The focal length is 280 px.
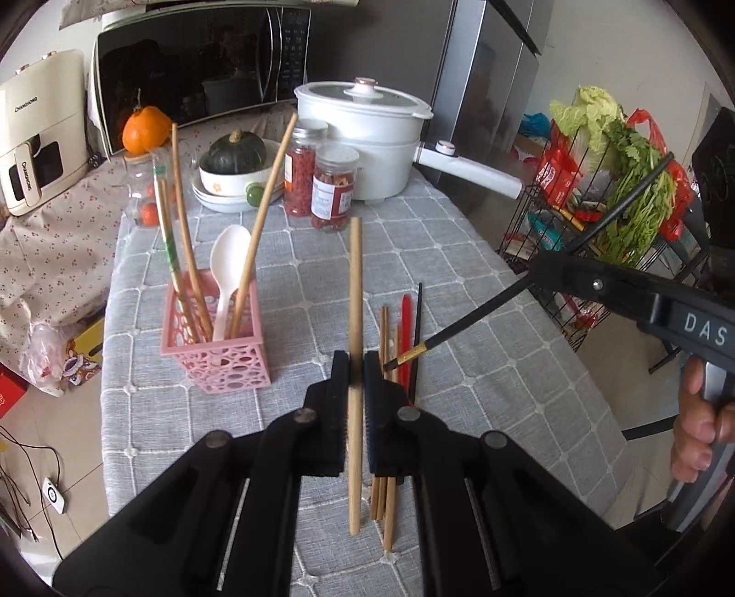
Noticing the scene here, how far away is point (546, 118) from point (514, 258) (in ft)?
7.38

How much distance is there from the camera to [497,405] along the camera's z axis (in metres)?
0.26

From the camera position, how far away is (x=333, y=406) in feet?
0.28

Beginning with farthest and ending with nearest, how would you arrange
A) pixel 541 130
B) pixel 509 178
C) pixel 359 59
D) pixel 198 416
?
pixel 541 130 → pixel 359 59 → pixel 509 178 → pixel 198 416

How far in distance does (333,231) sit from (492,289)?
0.25m

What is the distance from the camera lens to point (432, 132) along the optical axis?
578 millimetres

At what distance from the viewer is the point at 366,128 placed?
0.36m

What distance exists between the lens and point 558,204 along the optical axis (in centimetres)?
39.7

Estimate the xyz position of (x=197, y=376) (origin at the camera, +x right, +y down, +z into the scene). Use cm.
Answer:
(-13.3, 7.4, 20.3)

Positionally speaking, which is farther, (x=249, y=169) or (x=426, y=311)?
(x=249, y=169)

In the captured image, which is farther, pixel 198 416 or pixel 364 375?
pixel 198 416

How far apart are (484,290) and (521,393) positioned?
0.521 ft

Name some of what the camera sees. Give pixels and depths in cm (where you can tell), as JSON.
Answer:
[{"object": "wooden chopstick", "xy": [355, 294], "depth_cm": 13.7}, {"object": "wire rack", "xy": [597, 193]}, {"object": "black chopstick", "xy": [417, 323], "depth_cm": 32.4}, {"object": "microwave", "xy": [198, 64]}, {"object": "white spoon", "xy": [228, 271], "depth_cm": 20.5}, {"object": "pink holder", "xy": [229, 351], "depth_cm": 18.5}]

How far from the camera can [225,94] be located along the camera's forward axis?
0.42 m

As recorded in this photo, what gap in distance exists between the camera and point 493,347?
1.026ft

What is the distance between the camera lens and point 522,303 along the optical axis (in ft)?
1.20

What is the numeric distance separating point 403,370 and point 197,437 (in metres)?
0.21

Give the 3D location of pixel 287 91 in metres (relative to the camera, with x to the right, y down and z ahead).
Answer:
(-0.151, -0.444, 0.510)
